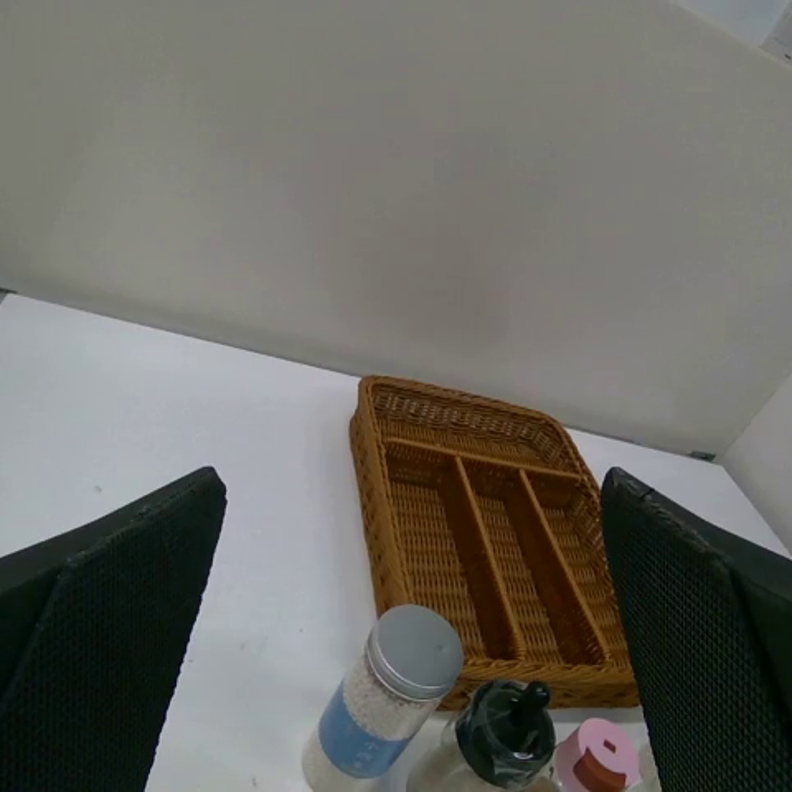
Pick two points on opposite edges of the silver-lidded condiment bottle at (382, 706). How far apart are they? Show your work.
True size ≈ 5.3 cm
Edges: (342, 682), (417, 727)
Size in the image = √((417 - 342)² + (727 - 682)²) = 87 px
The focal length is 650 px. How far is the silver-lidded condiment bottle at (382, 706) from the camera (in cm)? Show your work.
Distance = focal length × true size / size in the image = 650 × 5.3 / 87 = 39.6 cm
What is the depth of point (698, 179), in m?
0.830
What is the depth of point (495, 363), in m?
0.962
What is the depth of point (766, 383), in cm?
109.4
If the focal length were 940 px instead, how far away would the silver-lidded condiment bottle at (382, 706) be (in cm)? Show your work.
Distance = focal length × true size / size in the image = 940 × 5.3 / 87 = 57.3 cm
